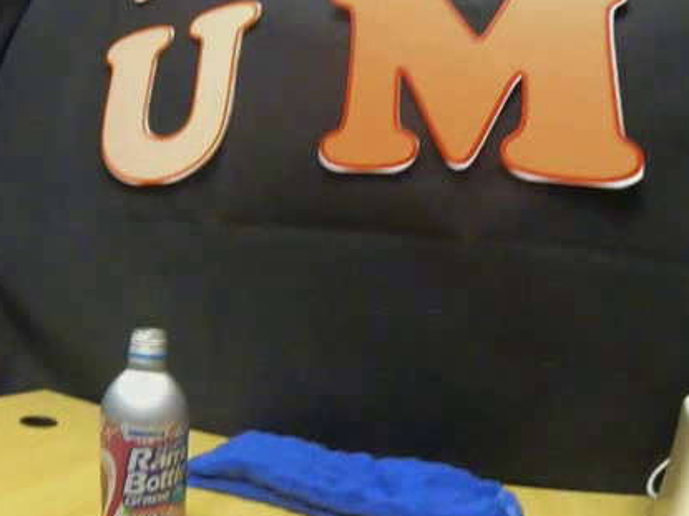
Range to the bottle at 143,468 in cm? Format: JSON

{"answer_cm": 30.6}

Range to point 518,362 in cm? Format: JSON

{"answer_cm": 54.2}

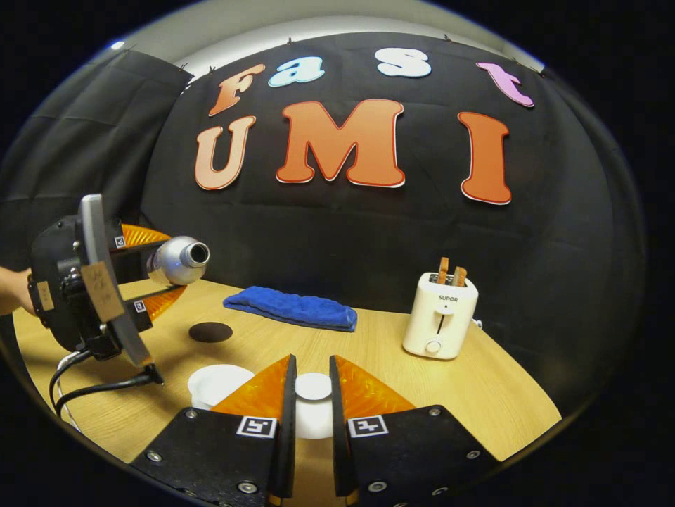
Range to the dark round coaster at 210,332 in cm? Format: JSON

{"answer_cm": 40.0}

Range to the white teacup lid at 314,390 in cm? Format: JSON

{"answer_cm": 10.3}

